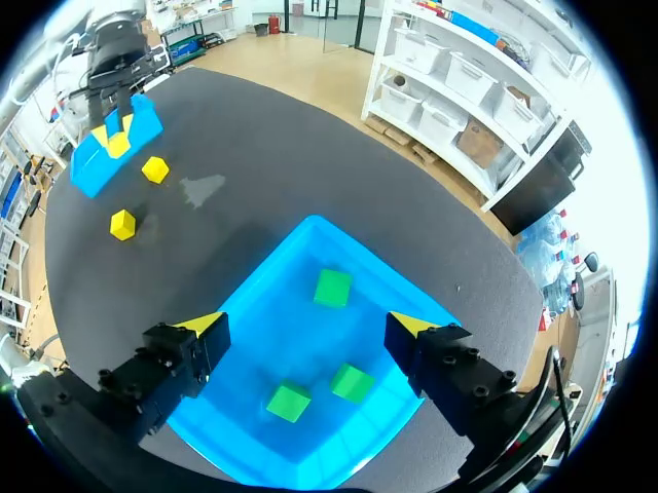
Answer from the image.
[request] What depth would a depth sensor at the camera report for the point at (267, 248) (mm)? No need to be exact. Reply in plain English.
[reply] It's 242 millimeters away.
[request] From the camera, how far is the point at (393, 112) (mm)? No need to be exact. Reply in plain English.
[reply] About 1219 millimeters from the camera.
[request] Now find how far the point at (374, 74) is from the point at (393, 112). (in mm) No need to be exact. Reply in plain English.
[reply] That's roughly 297 millimeters.
